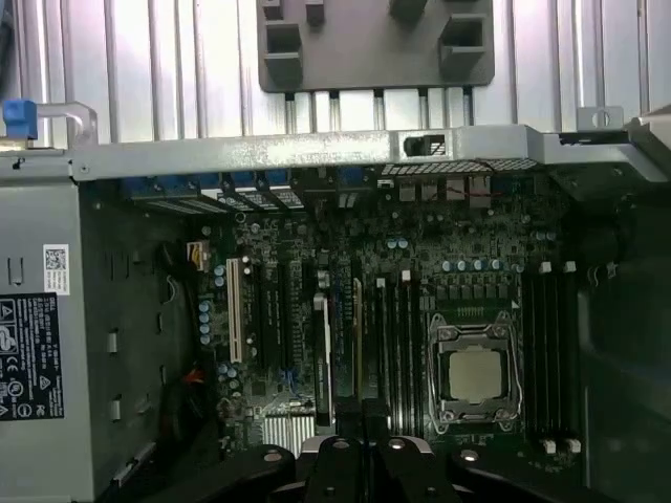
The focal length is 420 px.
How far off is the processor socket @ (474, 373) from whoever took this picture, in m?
0.344 metres, roughly.
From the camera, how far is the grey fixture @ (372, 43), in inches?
Its depth is about 14.3 inches.
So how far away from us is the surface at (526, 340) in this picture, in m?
I'd estimate 0.350 metres.
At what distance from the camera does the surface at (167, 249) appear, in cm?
Somewhere near 29.5 centimetres.
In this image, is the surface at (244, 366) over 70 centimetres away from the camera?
no
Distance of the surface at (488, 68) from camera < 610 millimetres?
yes
